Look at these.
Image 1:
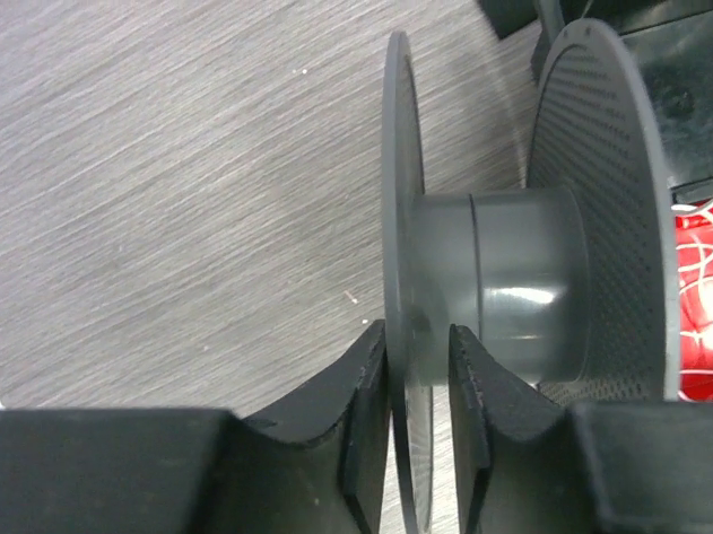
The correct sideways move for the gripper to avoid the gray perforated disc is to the left.
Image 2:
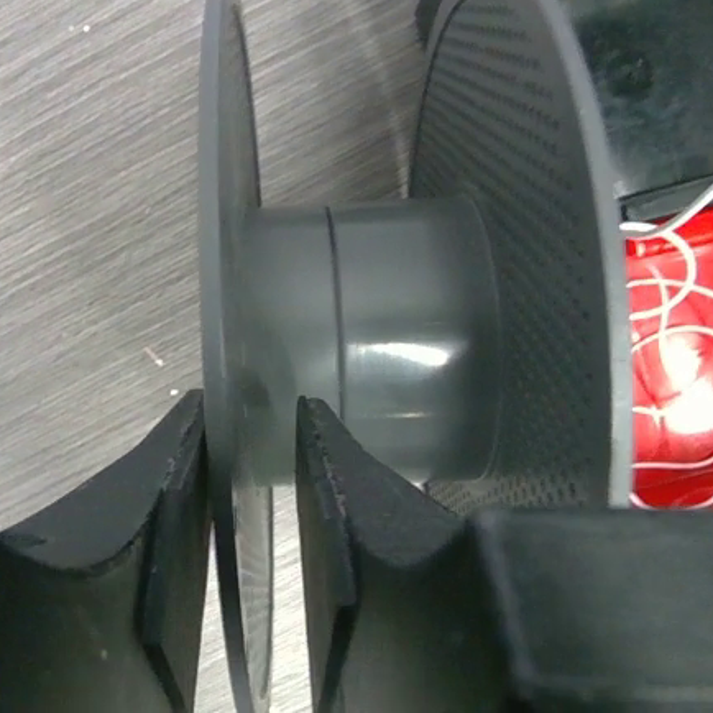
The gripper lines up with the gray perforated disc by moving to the right.
